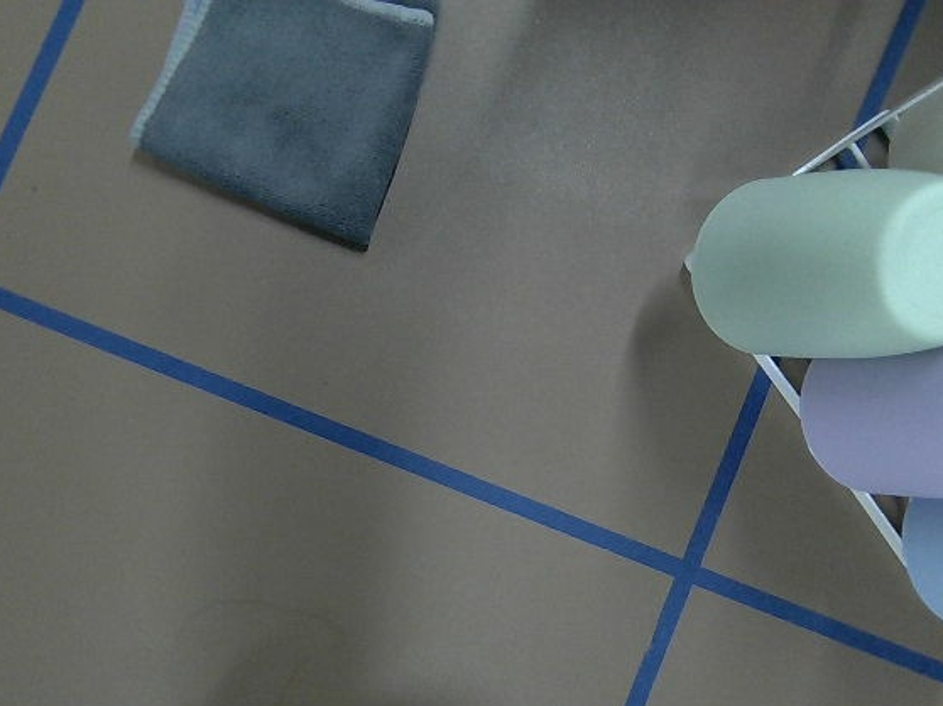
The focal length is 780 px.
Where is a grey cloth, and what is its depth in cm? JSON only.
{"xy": [284, 105], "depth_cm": 38.4}
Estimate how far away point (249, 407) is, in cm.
39.0
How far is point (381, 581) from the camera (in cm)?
39.1
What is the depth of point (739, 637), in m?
0.40
